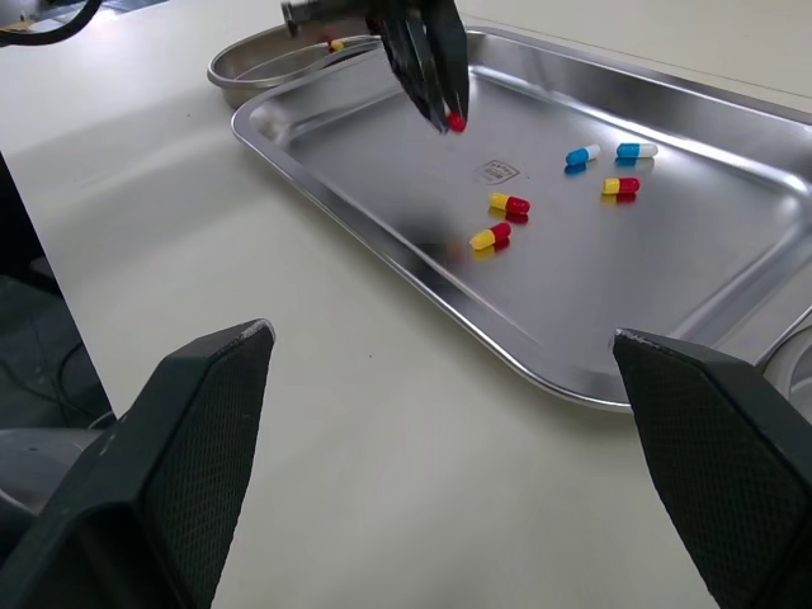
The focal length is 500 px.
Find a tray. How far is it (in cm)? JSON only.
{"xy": [700, 260], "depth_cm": 20.4}
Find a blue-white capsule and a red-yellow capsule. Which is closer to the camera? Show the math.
Blue-white capsule: at (588, 152), depth ≈ 26.2 cm
Red-yellow capsule: at (497, 234), depth ≈ 22.4 cm
Comparison: 22.4 < 26.2
Closer: red-yellow capsule
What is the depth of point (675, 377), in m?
0.081
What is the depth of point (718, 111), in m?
0.248
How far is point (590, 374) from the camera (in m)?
0.146
